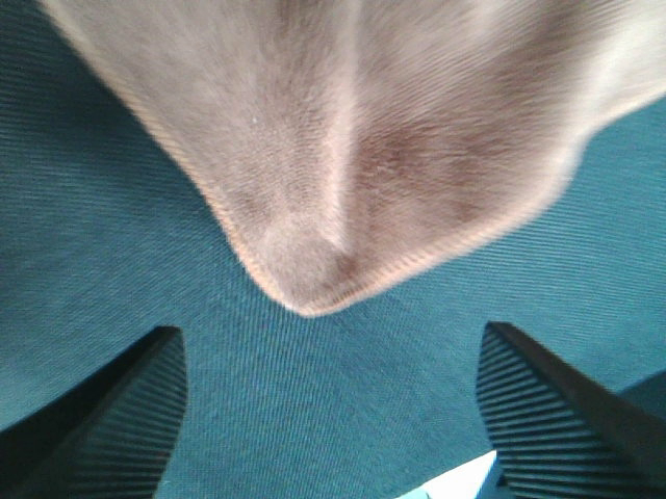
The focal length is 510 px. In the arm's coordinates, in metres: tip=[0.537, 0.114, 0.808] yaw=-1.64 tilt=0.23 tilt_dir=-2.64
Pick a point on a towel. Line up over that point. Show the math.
Towel: pixel (361, 140)
Spot straight below the gripper: (304, 210)
Gap right in the picture ≈ 0.018 m
Gap up in the picture ≈ 0.027 m
Picture right, in the arm's axes = (cos(yaw), sin(yaw)) = (cos(-1.64), sin(-1.64)) = (-0.069, -0.998)
Picture up, in the arm's axes = (-sin(yaw), cos(yaw)) = (0.998, -0.069)
Move = gap right * picture right + gap up * picture up = 0.018 * (-0.069, -0.998) + 0.027 * (0.998, -0.069) = (0.026, -0.020) m
New position = tip + move = (0.537, 0.114) + (0.026, -0.020) = (0.563, 0.094) m
Distance to move = sqrt(0.026^2 + (-0.020)^2) = 0.033 m
Lined up before the move (within 0.02 m)? 0.033 >= 0.02, so no
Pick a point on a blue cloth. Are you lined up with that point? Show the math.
Blue cloth: pixel (350, 402)
Spot straight below the gripper: (304, 210)
Gap right in the picture ≈ 0.023 m
Gap up in the picture ≈ -0.110 m
Picture right, in the arm's axes = (cos(yaw), sin(yaw)) = (cos(-1.64), sin(-1.64)) = (-0.069, -0.998)
Picture up, in the arm's axes = (-sin(yaw), cos(yaw)) = (0.998, -0.069)
Move = gap right * picture right + gap up * picture up = 0.023 * (-0.069, -0.998) + (-0.110) * (0.998, -0.069) = (-0.111, -0.015) m
New position = tip + move = (0.537, 0.114) + (-0.111, -0.015) = (0.426, 0.099) m
Distance to move = sqrt((-0.111)^2 + (-0.015)^2) = 0.112 m
Lined up (within 0.02 m)? 0.112 >= 0.02, so no
